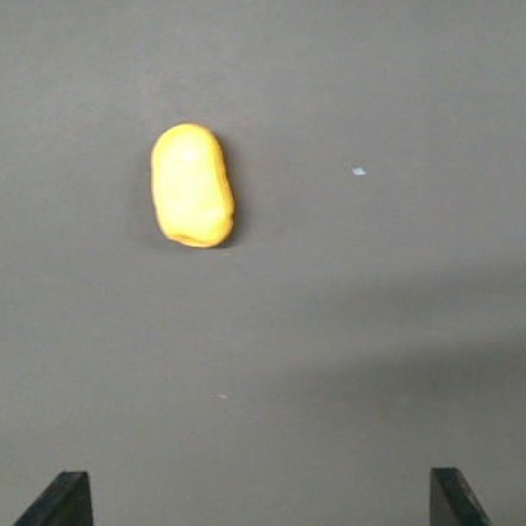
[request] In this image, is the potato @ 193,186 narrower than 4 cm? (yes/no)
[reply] no
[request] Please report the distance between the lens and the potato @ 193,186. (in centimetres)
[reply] 42.5
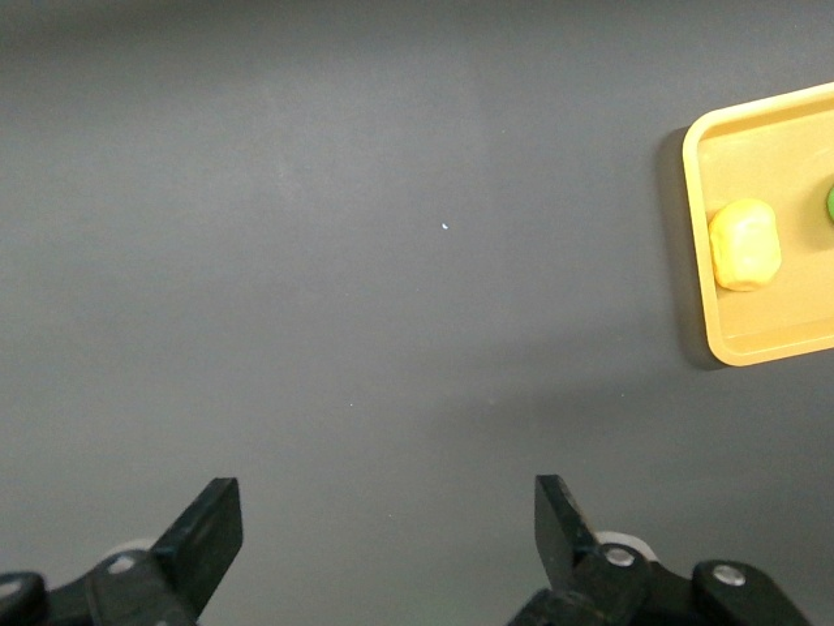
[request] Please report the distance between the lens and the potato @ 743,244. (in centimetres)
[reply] 48.4
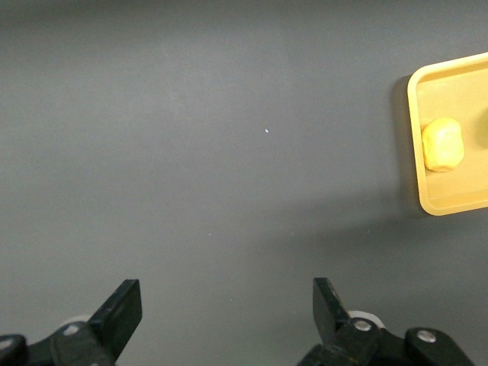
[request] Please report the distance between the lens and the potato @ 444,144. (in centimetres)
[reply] 48.4
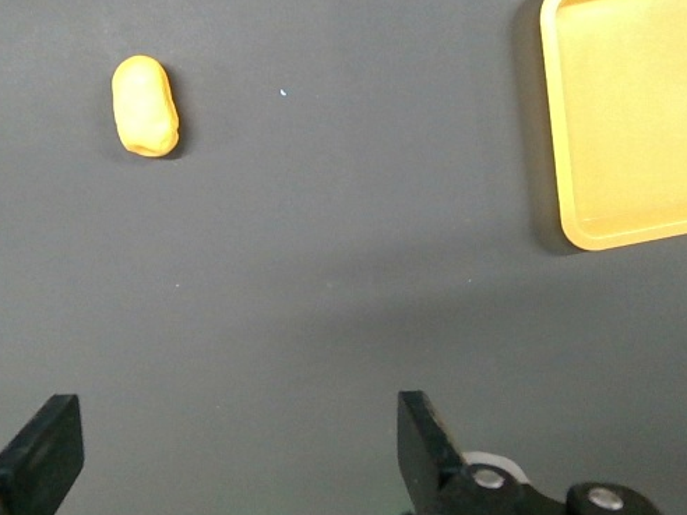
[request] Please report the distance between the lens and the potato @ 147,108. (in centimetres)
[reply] 48.9
